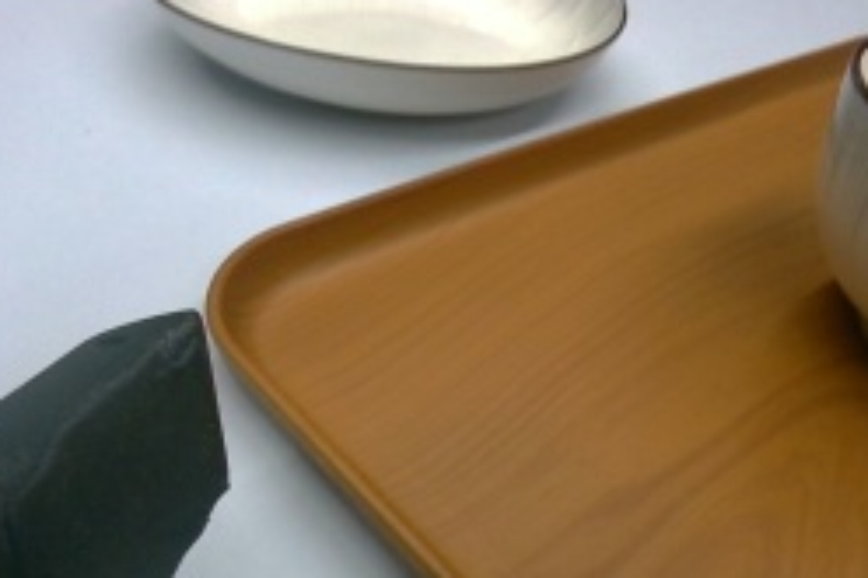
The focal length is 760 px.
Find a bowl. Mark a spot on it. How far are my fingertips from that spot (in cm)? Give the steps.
Where the fingertips would meet: at (558, 352), depth: about 10.8 cm
Bowl: at (397, 40), depth: about 31.4 cm
Ahead = object depth - fingertip depth = 31.4 - 10.8 = 20.6 cm
Right of the fingertips: about -5.8 cm
Down from the fingertips: about -13.9 cm
Distance = sqrt(ahead^2 + right^2 + down^2) = sqrt(20.6^2 + (-5.8)^2 + (-13.9)^2) = 25.5 cm
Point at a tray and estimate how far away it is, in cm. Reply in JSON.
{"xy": [544, 341], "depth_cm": 18.8}
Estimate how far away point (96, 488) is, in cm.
6.5
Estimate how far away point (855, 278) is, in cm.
17.4
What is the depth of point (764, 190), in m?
0.262
